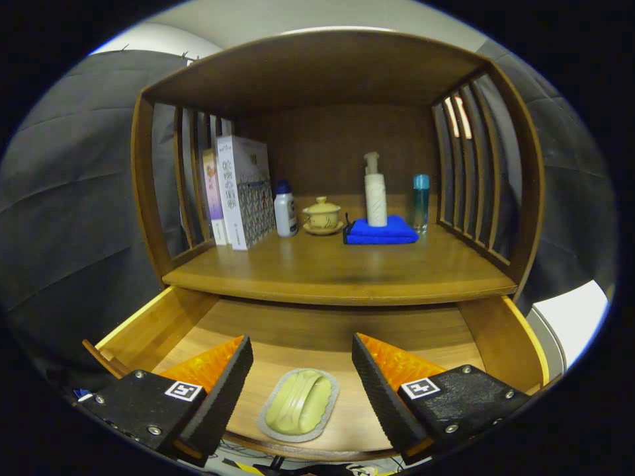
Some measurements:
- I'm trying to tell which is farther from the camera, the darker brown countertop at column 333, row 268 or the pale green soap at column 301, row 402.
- The darker brown countertop
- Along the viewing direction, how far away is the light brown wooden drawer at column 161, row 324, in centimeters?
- 24.1 centimeters
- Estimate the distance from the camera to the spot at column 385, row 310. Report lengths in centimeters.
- 35.4 centimeters
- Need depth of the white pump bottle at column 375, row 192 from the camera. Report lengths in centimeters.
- 43.5 centimeters
